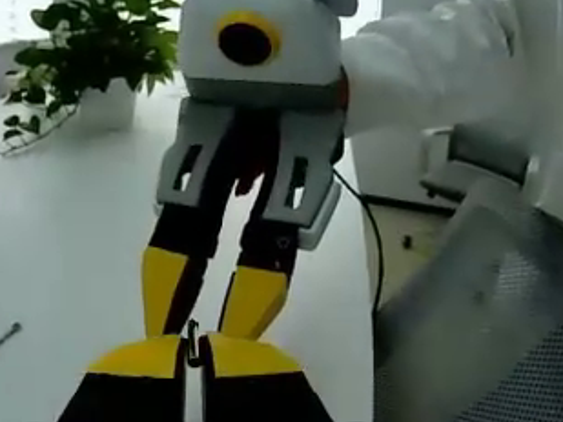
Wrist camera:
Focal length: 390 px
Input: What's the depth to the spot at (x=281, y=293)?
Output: about 15.2cm
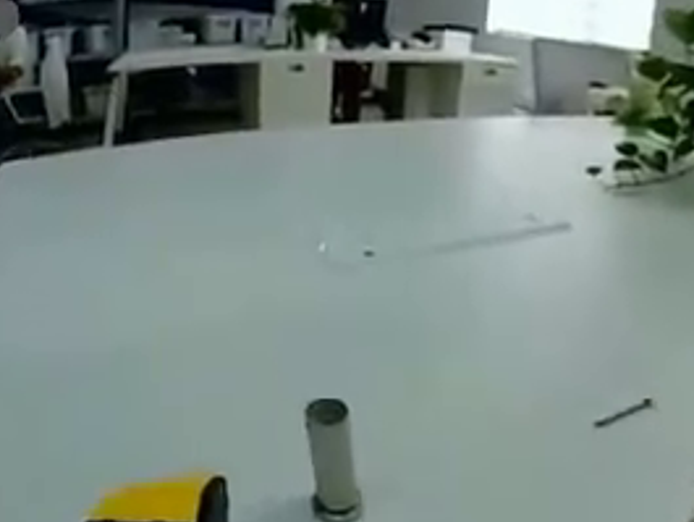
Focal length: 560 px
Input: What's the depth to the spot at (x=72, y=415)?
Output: about 31.9cm
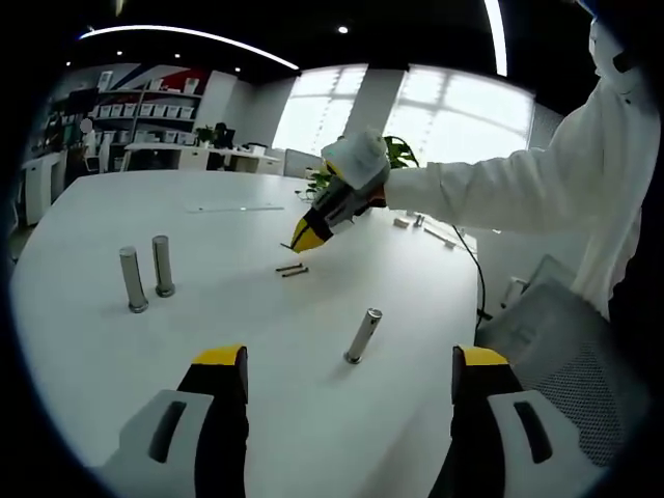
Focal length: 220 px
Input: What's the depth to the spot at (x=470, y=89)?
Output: about 182.0cm
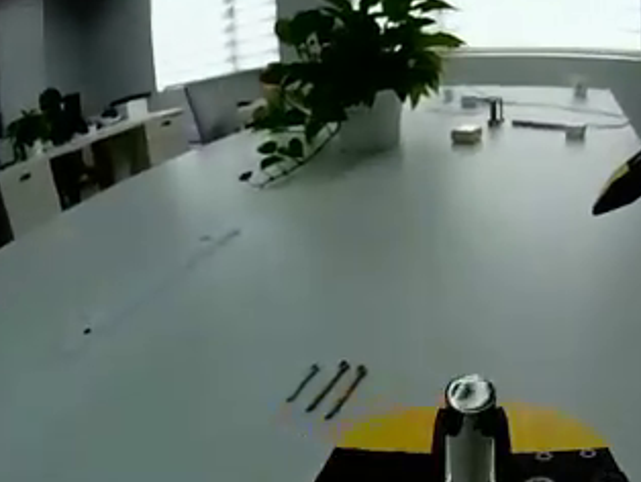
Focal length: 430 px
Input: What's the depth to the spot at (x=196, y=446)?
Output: about 26.2cm
